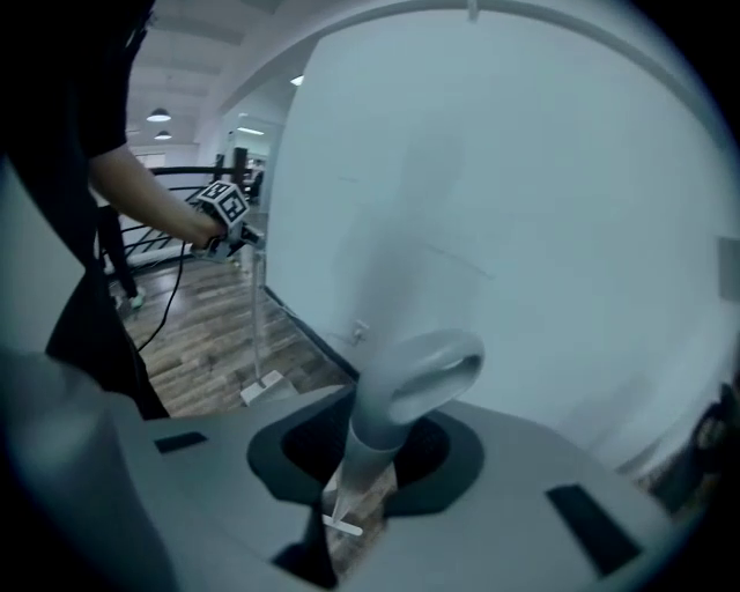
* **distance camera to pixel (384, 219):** 64.9 centimeters
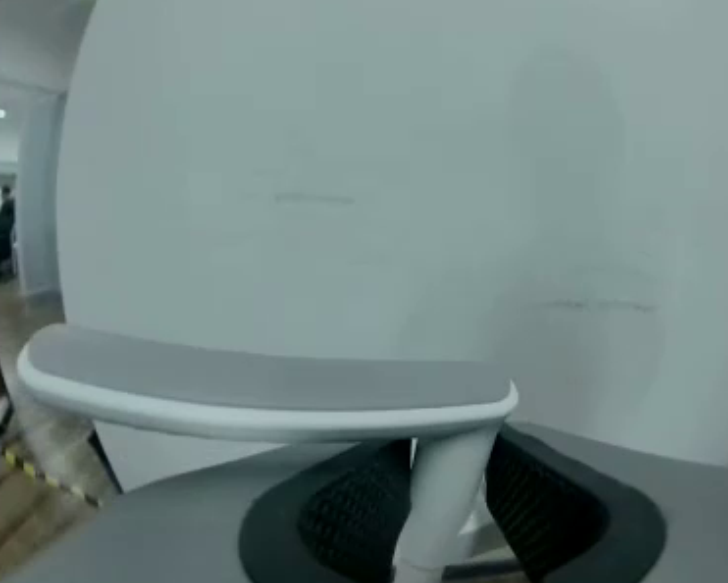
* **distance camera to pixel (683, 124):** 32.5 centimeters
